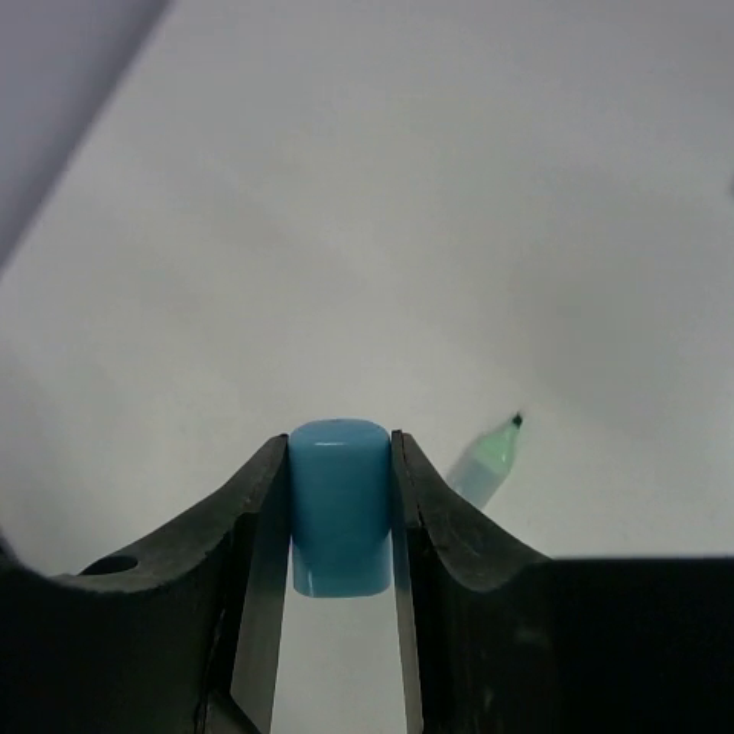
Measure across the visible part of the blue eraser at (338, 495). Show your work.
Real size: about 4.1 cm
Endpoints: (338, 419), (340, 597)
Apparent size = sqrt((340 - 338)^2 + (597 - 419)^2) = 178 px
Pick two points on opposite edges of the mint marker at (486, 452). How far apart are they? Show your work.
Real size: about 2.3 cm
Endpoints: (473, 442), (510, 469)
Apparent size = sqrt((510 - 473)^2 + (469 - 442)^2) = 46 px
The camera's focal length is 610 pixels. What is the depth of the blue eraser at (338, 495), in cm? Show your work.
Depth = focal length * real size / apparent size = 610 * 4.1 / 178 = 14.1 cm
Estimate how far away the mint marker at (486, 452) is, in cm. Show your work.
Depth = focal length * real size / apparent size = 610 * 2.3 / 46 = 30.5 cm
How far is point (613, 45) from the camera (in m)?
0.327
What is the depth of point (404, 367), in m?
0.345
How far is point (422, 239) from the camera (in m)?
0.354
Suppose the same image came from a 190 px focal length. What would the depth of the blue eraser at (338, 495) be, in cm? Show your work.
Depth = focal length * real size / apparent size = 190 * 4.1 / 178 = 4.4 cm
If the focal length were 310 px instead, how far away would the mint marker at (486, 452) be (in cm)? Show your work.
Depth = focal length * real size / apparent size = 310 * 2.3 / 46 = 15.5 cm
